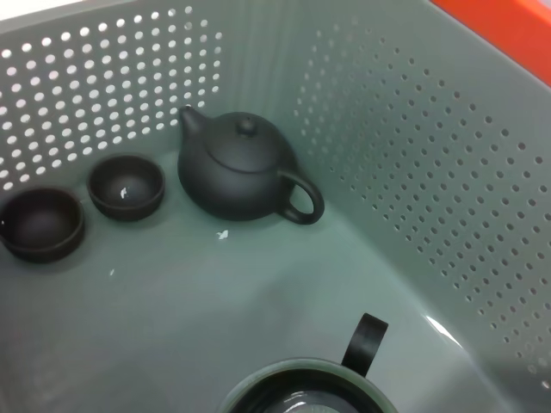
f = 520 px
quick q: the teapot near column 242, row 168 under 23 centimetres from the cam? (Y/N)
N.
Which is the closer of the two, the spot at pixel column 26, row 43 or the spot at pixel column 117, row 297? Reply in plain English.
Closer: the spot at pixel column 26, row 43
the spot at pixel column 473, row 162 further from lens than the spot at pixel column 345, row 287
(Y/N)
N.
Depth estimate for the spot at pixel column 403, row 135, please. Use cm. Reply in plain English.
The spot at pixel column 403, row 135 sits about 29.7 centimetres away.
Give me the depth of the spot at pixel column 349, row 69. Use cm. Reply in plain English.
It's roughly 30.4 centimetres from the lens.
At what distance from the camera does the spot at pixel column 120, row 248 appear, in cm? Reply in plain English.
32.8 centimetres or so.
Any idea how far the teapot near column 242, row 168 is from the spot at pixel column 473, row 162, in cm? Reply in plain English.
My estimate is 13.8 centimetres.
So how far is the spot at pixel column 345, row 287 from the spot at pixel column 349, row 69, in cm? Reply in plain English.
Close to 13.8 centimetres.
